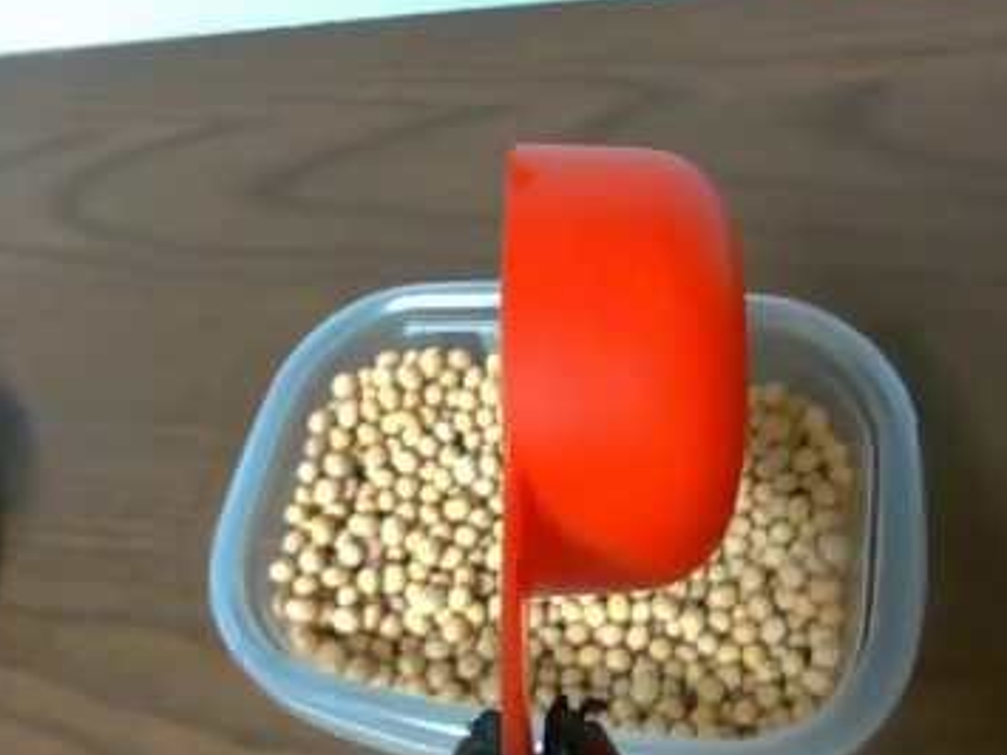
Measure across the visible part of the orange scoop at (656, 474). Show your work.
True size: about 2.7 cm
Opposite edges: (506, 474), (738, 474)
Size in pixels = 738 - 506 = 232 px
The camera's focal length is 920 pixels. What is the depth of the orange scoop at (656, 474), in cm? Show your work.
Distance = focal length * true size / size in pixels = 920 * 2.7 / 232 = 10.7 cm
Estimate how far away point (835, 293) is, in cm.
30.9
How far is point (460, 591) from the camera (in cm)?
22.7
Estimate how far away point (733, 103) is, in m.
0.36
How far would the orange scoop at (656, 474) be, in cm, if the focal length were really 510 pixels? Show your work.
Distance = focal length * true size / size in pixels = 510 * 2.7 / 232 = 5.9 cm
